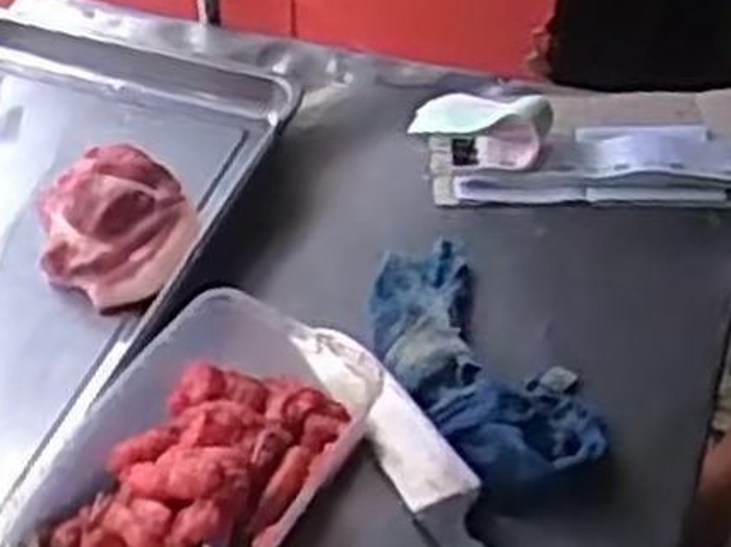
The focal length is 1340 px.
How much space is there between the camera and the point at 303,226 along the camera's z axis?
43.87 inches

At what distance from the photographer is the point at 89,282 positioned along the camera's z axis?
3.490ft

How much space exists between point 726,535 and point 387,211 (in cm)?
60.0

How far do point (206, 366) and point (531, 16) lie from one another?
1079mm

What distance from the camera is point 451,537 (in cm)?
90.6

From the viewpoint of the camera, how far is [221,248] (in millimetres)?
1062

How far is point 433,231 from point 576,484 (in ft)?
0.888

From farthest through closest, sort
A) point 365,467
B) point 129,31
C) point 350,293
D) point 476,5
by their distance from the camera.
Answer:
1. point 476,5
2. point 129,31
3. point 350,293
4. point 365,467

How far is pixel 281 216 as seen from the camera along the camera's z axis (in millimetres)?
1120

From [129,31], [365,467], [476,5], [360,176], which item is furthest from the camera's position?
[476,5]

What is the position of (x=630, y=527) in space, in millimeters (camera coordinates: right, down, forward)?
(176, 170, 933)

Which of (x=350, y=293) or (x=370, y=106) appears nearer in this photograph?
(x=350, y=293)

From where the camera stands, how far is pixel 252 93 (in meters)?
1.215

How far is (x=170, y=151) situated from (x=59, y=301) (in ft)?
0.697

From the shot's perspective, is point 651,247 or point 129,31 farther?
point 129,31

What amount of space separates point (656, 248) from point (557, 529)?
0.304 meters

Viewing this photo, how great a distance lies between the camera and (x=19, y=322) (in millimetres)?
1060

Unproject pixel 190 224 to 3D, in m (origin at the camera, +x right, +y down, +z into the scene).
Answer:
(-0.142, -0.040, 1.085)

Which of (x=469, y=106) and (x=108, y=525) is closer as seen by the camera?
(x=108, y=525)

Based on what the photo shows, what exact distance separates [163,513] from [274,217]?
13.21 inches

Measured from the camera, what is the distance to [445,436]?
943 millimetres

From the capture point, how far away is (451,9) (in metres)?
1.909

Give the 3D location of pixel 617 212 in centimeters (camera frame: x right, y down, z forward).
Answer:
(20.8, -5.1, 115.1)
